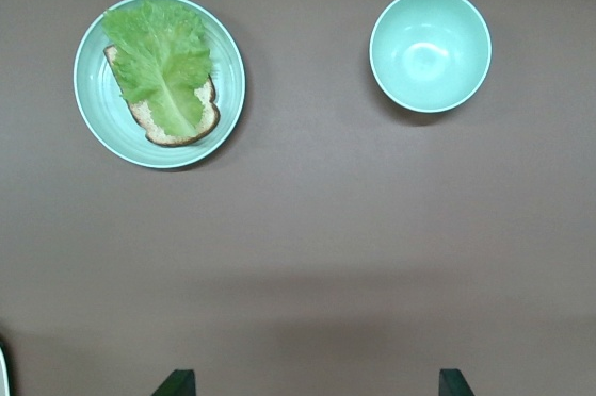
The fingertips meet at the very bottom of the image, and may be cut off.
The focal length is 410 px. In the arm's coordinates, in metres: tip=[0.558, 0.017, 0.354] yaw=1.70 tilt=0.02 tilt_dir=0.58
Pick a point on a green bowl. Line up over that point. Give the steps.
Green bowl: pixel (430, 42)
Spot straight below the gripper: (333, 240)
Offset right in the picture ≈ 0.121 m
Offset up in the picture ≈ 0.241 m
Picture right, in the arm's axes = (cos(yaw), sin(yaw)) = (cos(1.70), sin(1.70)) = (-0.129, 0.992)
Picture up, in the arm's axes = (-sin(yaw), cos(yaw)) = (-0.992, -0.129)
Move = offset right · picture right + offset up · picture up = 0.121 · (-0.129, 0.992) + 0.241 · (-0.992, -0.129) = (-0.255, 0.089) m
Goal = tip + move = (0.558, 0.017) + (-0.255, 0.089) = (0.303, 0.106) m
Length of the move = √((-0.255)² + 0.089²) = 0.270 m
Lined up before the move (within 0.02 m)? 0.270 ≥ 0.02, so no
